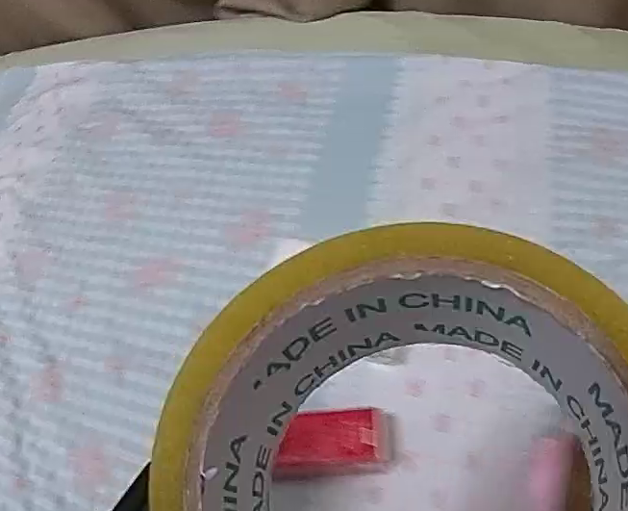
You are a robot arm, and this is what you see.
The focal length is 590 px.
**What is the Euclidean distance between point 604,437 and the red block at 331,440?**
13.7 in

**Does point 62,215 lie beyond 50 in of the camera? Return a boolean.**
false

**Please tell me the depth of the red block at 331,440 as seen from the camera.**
16.4 in

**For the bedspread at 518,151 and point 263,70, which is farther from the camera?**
point 263,70

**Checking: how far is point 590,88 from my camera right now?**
23.6 in

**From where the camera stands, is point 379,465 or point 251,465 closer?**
point 251,465

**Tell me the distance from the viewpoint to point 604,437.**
3.4 in

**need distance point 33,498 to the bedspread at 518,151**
23.0 in

